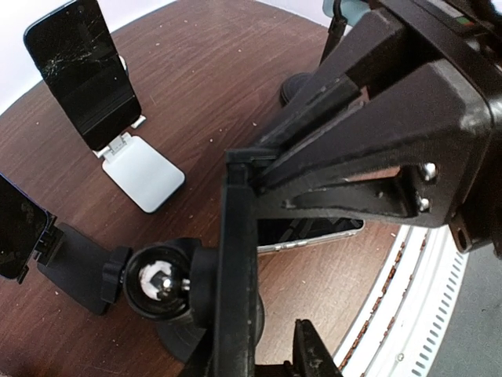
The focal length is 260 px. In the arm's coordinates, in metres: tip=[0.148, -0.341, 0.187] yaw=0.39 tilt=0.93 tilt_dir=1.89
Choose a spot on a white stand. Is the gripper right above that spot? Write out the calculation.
White stand: at (142, 172)
Spot straight below the gripper: (243, 331)
Error right in the image ≈ -0.134 m
Error up in the image ≈ 0.176 m
Image right, in the arm's axes = (cos(yaw), sin(yaw)) = (cos(0.39), sin(0.39)) = (0.925, 0.380)
Image up, in the arm's axes = (-sin(yaw), cos(yaw)) = (-0.380, 0.925)
Move = error right × image right + error up × image up = -0.134 × (0.925, 0.380) + 0.176 × (-0.380, 0.925) = (-0.191, 0.112) m
New position = tip + move = (0.148, -0.341) + (-0.191, 0.112) = (-0.043, -0.229) m
Length of the move = √((-0.191)² + 0.112²) = 0.221 m
Lined up (within 0.02 m)? 0.221 ≥ 0.02, so no
